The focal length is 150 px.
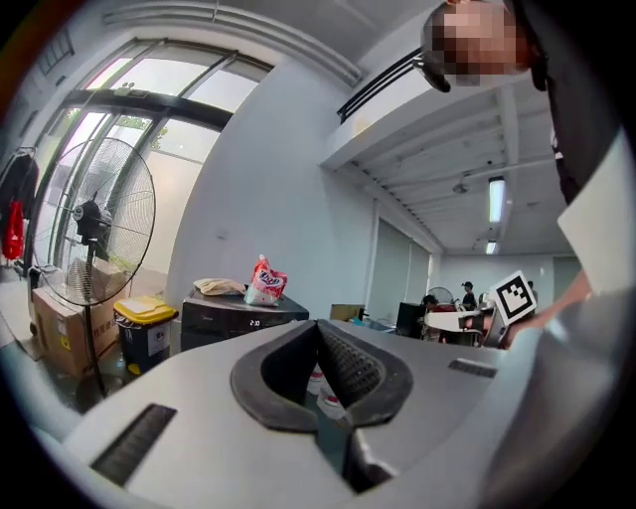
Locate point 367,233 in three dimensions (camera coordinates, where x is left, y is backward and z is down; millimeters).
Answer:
(-754, -2221, -269)

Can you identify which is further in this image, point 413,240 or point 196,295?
point 413,240

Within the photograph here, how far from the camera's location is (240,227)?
1247 mm

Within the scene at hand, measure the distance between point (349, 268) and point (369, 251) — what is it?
1.664ft

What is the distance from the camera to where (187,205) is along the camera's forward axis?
0.980m

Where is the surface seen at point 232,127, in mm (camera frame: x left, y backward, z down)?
(874, -1137, -1251)

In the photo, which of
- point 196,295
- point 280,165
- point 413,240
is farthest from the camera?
point 413,240

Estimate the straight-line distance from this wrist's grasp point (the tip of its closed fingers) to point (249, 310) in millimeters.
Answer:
598

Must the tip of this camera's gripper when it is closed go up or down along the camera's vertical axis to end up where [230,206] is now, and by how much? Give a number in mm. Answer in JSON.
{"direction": "up", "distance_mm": 448}

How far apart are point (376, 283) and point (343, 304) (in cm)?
90.2

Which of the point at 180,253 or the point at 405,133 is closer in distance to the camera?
the point at 180,253

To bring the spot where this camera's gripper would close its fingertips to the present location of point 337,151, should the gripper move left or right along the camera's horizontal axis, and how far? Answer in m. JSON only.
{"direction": "right", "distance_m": 0.204}

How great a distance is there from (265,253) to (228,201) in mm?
587

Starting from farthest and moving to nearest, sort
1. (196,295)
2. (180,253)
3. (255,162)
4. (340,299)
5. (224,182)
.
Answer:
(340,299) → (255,162) → (224,182) → (180,253) → (196,295)

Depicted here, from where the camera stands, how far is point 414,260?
350.9 centimetres

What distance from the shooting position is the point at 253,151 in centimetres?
128.4

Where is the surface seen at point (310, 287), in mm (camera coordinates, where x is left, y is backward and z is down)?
(85, -1648, 420)

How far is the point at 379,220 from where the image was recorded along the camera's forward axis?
8.450 ft

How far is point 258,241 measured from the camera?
1.339 m

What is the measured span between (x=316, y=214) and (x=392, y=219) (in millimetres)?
1812

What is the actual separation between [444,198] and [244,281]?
3219 millimetres

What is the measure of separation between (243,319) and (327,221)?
1.450 m

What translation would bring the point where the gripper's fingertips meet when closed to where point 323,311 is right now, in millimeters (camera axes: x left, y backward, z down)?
(-58, -1632, 693)

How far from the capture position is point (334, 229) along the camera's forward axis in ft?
6.063

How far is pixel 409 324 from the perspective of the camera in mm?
2247

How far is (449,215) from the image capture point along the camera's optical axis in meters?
2.501

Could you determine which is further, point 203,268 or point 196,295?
point 203,268
